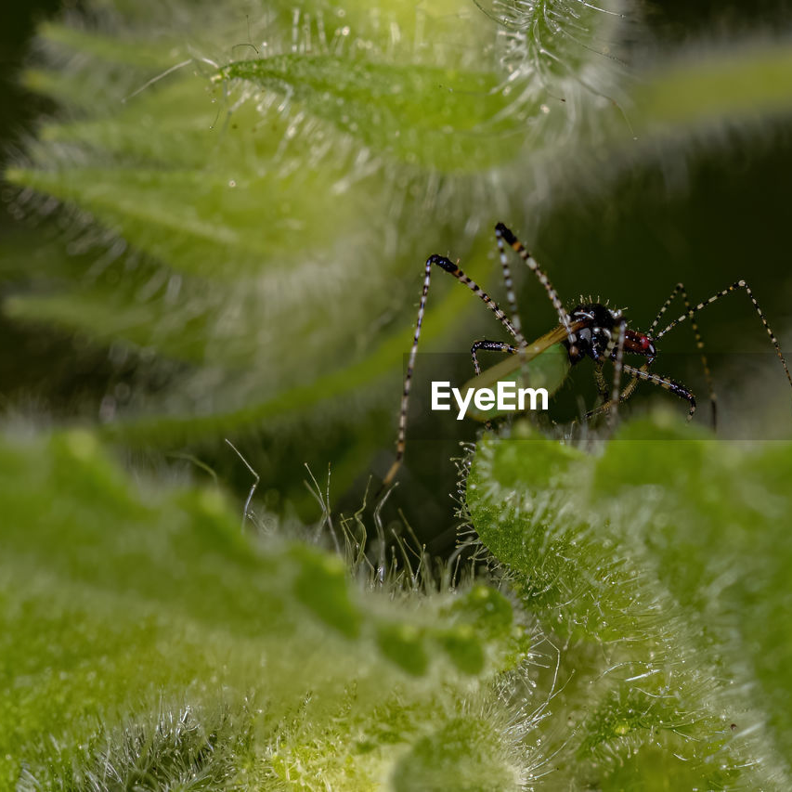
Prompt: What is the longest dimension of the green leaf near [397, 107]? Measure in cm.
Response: The estimate for the length of the green leaf near [397, 107] is 2.0 cm.

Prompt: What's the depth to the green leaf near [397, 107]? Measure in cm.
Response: The distance from the camera to the green leaf near [397, 107] is 11.3 cm.

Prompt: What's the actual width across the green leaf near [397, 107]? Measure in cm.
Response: The physical width of the green leaf near [397, 107] comes out to 0.6 cm.

